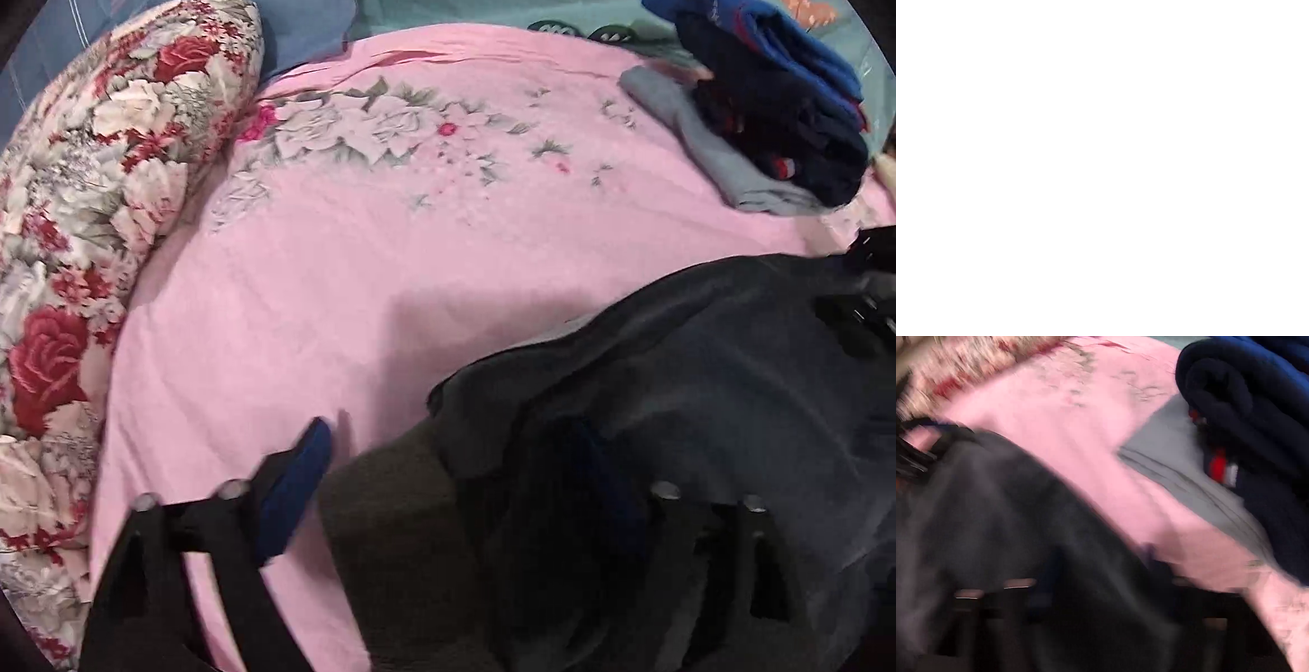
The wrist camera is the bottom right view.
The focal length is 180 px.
depth of the spot at pixel (988,371) (mm): 283
3D dist the pants at (989,530) to the spot at pixel (1096,432) (mm): 138
lens-to-spot at pixel (1004,370) distance (mm): 311
the spot at pixel (1096,432)/the pants at (989,530) farther from lens: spot at pixel (1096,432)
range to the spot at pixel (1119,530) (mm): 129
